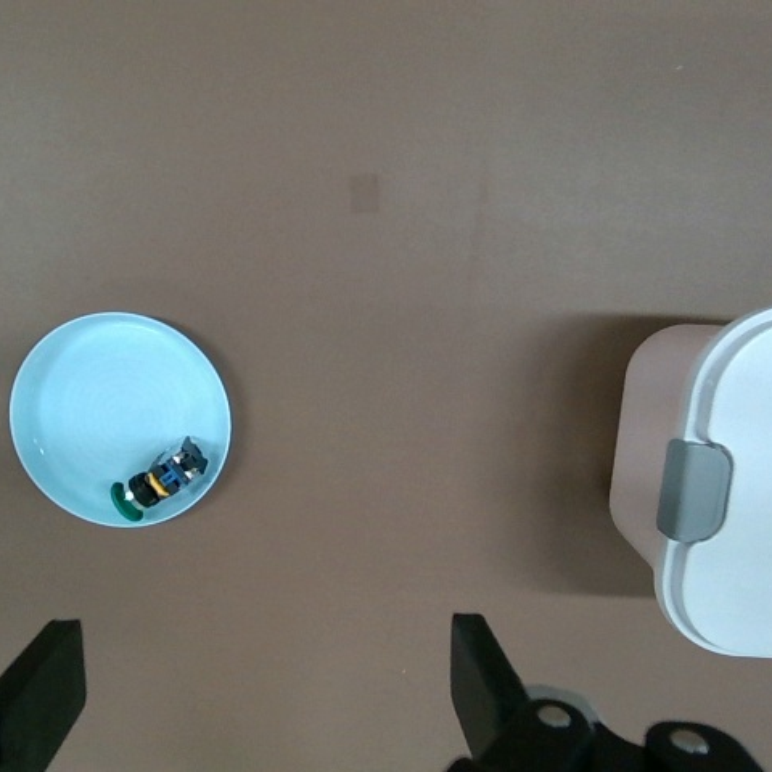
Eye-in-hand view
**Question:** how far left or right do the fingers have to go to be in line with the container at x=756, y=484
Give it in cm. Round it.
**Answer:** right 29 cm

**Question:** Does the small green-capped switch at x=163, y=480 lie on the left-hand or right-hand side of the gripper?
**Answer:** left

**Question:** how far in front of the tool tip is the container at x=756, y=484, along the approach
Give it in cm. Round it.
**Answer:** approx. 22 cm

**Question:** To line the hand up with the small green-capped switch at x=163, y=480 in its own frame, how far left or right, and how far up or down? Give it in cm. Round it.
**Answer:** left 11 cm / down 4 cm

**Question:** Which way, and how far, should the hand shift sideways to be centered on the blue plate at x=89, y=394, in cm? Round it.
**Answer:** left 18 cm

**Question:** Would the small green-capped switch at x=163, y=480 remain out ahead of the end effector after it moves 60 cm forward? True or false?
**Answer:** false

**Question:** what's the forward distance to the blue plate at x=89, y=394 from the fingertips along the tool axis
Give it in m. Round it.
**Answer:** approx. 0.37 m

